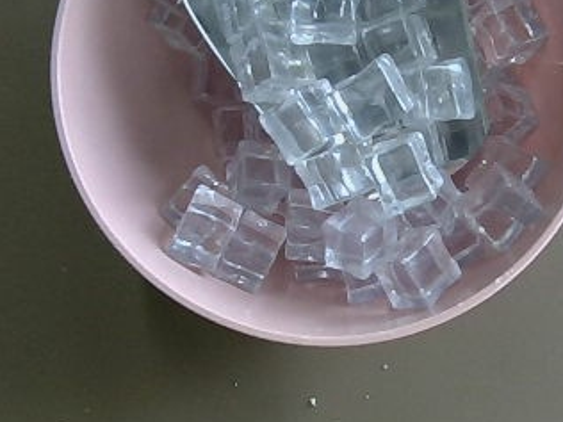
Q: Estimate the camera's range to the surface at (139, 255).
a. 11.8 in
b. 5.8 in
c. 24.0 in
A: a
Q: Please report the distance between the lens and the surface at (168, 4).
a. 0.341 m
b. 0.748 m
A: a
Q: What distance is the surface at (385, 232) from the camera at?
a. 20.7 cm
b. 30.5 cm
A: b
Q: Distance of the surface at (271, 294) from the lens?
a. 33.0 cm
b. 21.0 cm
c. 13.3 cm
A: a
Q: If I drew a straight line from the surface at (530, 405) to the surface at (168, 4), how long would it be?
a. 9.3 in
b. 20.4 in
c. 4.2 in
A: a
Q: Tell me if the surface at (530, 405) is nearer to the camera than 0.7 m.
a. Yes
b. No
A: a
